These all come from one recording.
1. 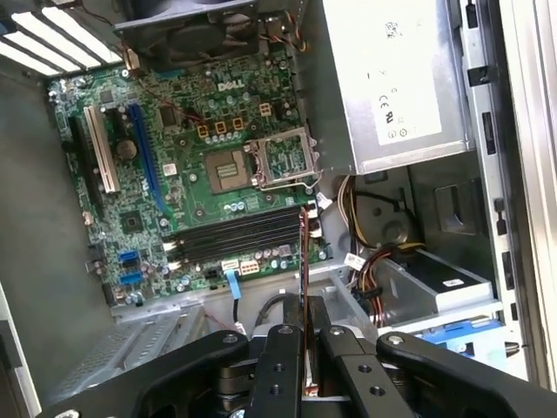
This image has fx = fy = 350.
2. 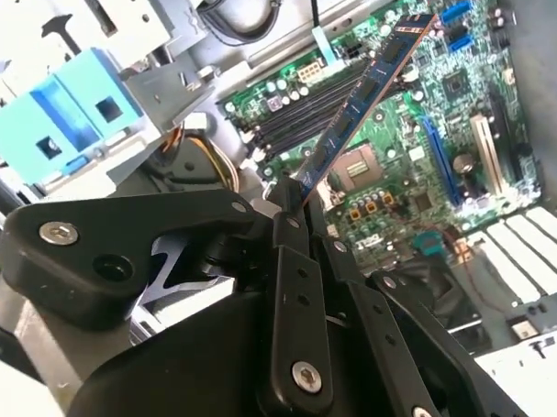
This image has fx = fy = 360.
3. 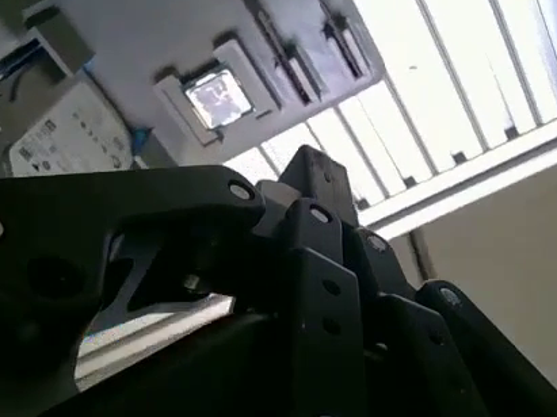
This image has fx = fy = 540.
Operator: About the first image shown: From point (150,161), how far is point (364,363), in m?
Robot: From point (150,161) to point (364,363) it is 0.314 m.
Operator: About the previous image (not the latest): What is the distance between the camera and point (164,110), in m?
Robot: The depth of point (164,110) is 0.221 m.
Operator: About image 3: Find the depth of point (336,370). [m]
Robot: Seen from the camera, point (336,370) lies at a depth of 0.074 m.
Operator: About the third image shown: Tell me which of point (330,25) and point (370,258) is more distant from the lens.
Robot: For point (330,25) versus point (370,258), the deeper object is point (330,25).
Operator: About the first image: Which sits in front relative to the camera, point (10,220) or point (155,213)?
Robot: Looking at point (10,220) and point (155,213), the camera sits closer to point (10,220).
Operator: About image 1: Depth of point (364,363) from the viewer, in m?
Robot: The camera is separated from point (364,363) by 0.093 m.
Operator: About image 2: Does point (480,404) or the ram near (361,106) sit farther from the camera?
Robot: Out of point (480,404) and the ram near (361,106), the one further from the camera is the ram near (361,106).
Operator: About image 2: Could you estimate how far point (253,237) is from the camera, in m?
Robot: In camera coordinates, point (253,237) has a depth of 0.111 m.
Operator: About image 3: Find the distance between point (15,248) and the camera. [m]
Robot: As far as I can tell, point (15,248) is 0.073 m from the camera.
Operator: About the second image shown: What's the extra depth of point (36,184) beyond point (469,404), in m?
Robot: Point (36,184) sits deeper in the scene than point (469,404), by 0.140 m.
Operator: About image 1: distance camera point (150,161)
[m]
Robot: The range from the camera to point (150,161) is 0.350 m.
